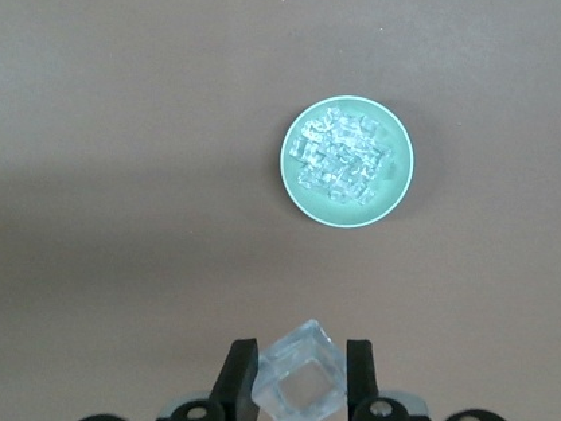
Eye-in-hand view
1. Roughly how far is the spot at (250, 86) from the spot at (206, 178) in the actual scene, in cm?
Around 11.4 centimetres
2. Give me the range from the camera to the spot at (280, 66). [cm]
Around 55.9 centimetres
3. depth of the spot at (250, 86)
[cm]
Around 56.7 centimetres
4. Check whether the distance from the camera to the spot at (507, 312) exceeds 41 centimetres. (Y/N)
Y
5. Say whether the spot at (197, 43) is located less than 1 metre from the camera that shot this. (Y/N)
Y
